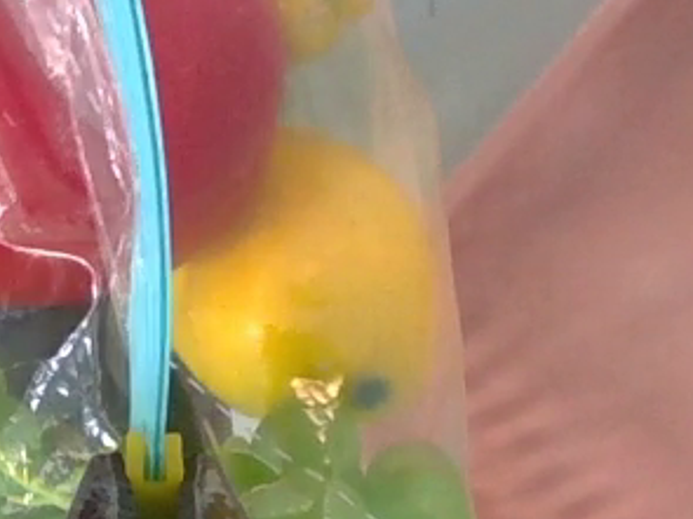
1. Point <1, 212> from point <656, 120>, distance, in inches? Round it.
About 10 inches
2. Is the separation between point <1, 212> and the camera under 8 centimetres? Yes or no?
No
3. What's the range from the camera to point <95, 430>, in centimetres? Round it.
About 15 centimetres
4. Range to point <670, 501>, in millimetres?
About 354 millimetres
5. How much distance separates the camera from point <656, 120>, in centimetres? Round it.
About 36 centimetres
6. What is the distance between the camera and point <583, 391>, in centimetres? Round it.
About 35 centimetres
